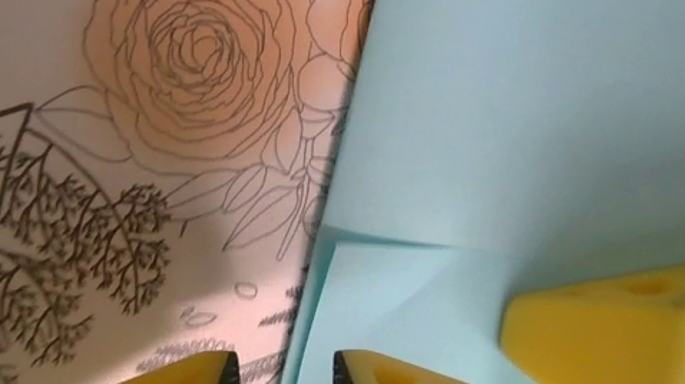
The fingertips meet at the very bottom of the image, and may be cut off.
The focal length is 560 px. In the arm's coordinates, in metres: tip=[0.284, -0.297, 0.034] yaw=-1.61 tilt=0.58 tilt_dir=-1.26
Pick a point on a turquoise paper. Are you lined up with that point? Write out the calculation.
Turquoise paper: at (536, 133)
Spot straight below the gripper: (234, 324)
Offset right in the image ≈ 0.077 m
Offset up in the image ≈ 0.030 m
Image right, in the arm's axes = (cos(yaw), sin(yaw)) = (cos(-1.61), sin(-1.61)) = (-0.039, -0.999)
Image up, in the arm's axes = (-sin(yaw), cos(yaw)) = (0.999, -0.039)
Move = offset right × image right + offset up × image up = 0.077 × (-0.039, -0.999) + 0.030 × (0.999, -0.039) = (0.027, -0.078) m
Goal = tip + move = (0.284, -0.297) + (0.027, -0.078) = (0.311, -0.375) m
Length of the move = √(0.027² + (-0.078)²) = 0.083 m
Lined up (within 0.02 m)? 0.083 ≥ 0.02, so no
